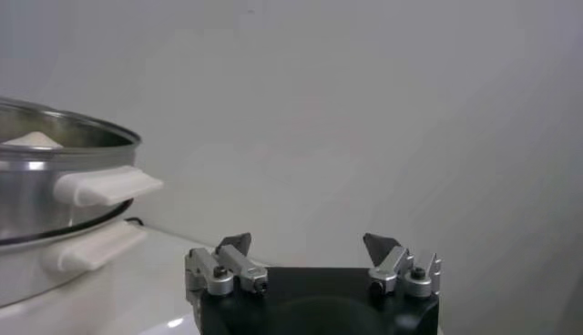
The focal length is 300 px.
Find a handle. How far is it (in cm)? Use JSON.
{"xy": [104, 187], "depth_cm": 24.2}
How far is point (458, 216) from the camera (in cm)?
53.9
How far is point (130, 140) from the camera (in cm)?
37.6
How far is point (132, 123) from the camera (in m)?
0.599
